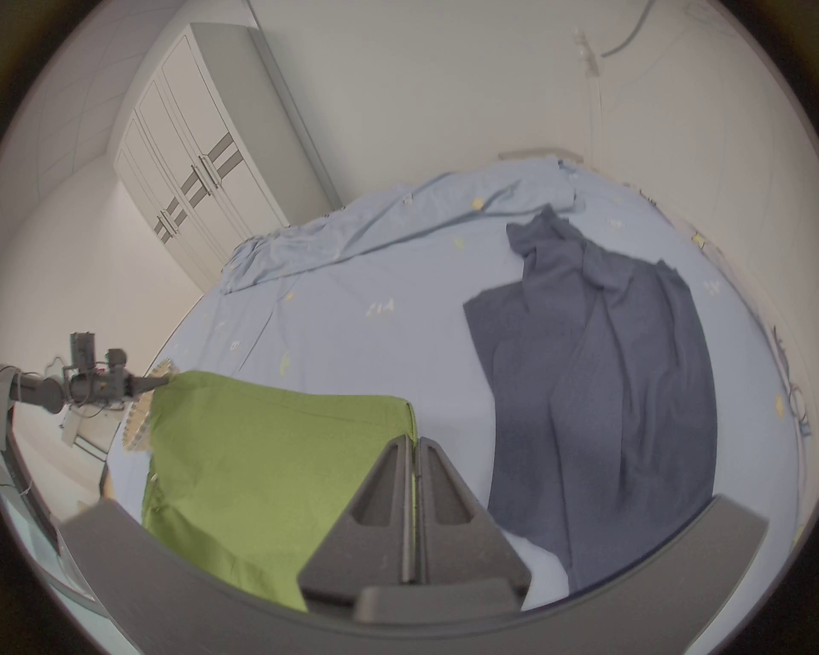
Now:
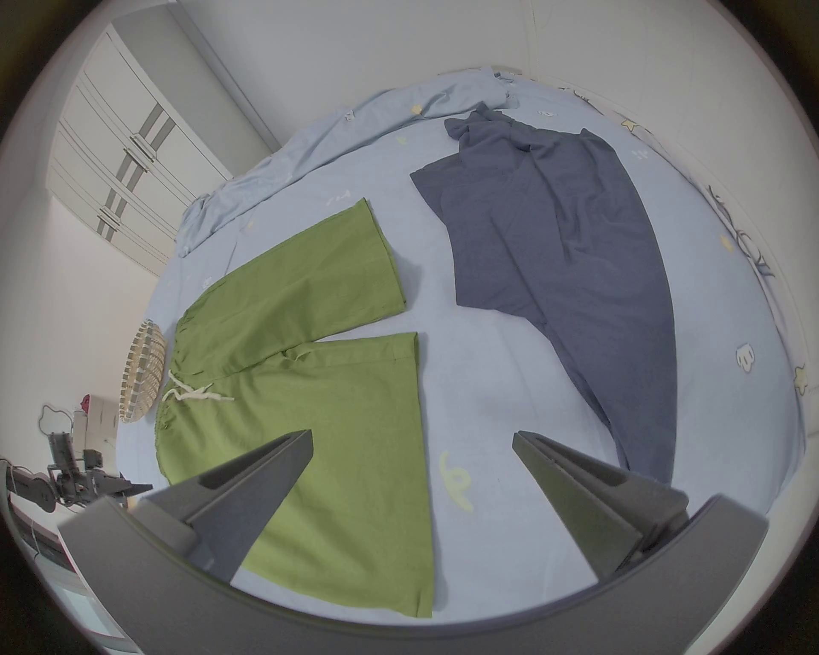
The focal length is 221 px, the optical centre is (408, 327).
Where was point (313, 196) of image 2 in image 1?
[355, 292]
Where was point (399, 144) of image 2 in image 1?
[455, 247]
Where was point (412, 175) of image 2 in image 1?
[466, 307]
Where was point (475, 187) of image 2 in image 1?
[537, 349]
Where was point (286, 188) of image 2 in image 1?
[332, 266]
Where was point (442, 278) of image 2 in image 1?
[476, 479]
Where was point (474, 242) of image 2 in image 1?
[523, 439]
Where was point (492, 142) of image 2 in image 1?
[562, 276]
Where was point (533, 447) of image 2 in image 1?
on the gripper
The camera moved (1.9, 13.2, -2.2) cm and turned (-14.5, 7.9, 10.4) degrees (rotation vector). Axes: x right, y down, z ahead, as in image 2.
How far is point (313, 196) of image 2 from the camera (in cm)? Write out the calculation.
Match in image 1: (355, 292)
Lens distortion: too large to triangulate
Estimated depth ~ 41.0 cm
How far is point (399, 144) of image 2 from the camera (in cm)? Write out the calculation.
Match in image 1: (455, 247)
Lens distortion: too large to triangulate
Estimated depth ~ 41.4 cm
